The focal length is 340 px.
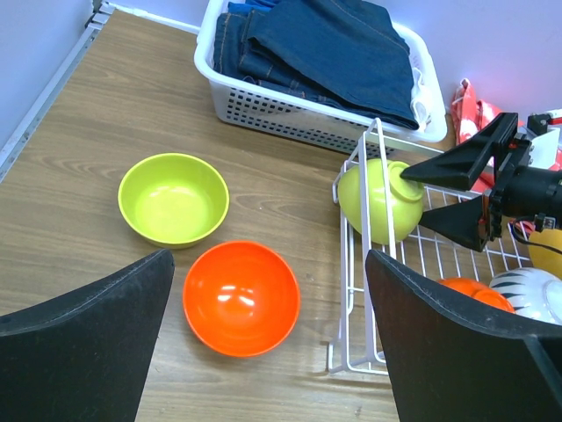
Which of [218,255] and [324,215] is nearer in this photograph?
[218,255]

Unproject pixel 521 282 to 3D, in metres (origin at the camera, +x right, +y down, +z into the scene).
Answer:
(0.278, 0.079, 0.397)

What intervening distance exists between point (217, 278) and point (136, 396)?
238 mm

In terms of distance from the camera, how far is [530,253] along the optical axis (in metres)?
0.48

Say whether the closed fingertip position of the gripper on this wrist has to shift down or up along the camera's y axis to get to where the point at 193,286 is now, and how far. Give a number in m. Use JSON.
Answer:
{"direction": "down", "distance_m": 0.048}

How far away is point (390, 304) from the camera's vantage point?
0.388 feet

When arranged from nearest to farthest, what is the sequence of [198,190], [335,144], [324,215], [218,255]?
1. [218,255]
2. [198,190]
3. [324,215]
4. [335,144]

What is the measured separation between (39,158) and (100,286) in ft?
1.26

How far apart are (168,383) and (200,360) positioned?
1.40 inches

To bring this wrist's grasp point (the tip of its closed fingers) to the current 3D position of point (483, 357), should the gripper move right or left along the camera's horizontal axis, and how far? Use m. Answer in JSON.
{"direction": "right", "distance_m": 0.044}

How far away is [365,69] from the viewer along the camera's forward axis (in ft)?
1.58

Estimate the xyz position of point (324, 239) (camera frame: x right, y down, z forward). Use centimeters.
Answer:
(5.4, 3.2, 45.2)

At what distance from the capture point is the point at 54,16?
488 millimetres

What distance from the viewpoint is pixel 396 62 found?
0.50 meters

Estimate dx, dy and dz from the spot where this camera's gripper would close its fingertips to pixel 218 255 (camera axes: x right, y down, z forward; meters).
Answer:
(-0.059, 0.022, 0.198)

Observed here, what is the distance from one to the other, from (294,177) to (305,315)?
0.19 m

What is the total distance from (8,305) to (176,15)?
51.5cm

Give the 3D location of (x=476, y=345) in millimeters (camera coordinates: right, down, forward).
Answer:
(37, 25, 66)

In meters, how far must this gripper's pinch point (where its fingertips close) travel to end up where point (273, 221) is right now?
0.29

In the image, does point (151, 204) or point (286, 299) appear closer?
point (286, 299)

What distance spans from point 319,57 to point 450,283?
328mm

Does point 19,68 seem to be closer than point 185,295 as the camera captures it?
No

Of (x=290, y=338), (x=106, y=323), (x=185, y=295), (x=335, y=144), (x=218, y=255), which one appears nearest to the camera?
(x=106, y=323)

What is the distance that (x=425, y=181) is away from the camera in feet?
1.23

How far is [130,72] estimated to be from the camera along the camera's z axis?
0.50 metres

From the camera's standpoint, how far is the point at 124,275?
0.363 ft

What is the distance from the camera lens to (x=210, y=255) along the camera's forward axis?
340mm
